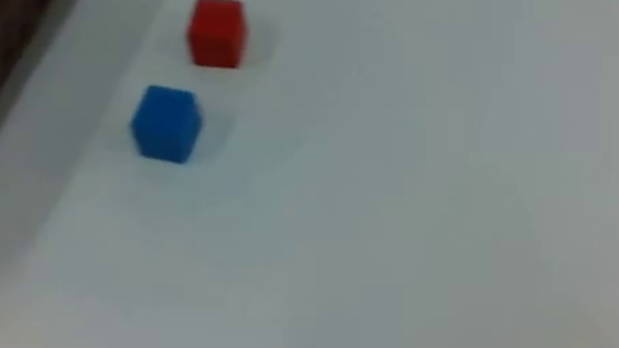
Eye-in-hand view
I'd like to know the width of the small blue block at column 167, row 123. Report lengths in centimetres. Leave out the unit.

3.9

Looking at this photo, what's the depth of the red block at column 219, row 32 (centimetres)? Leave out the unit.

49.5

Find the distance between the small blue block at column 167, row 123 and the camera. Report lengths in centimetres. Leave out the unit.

46.1

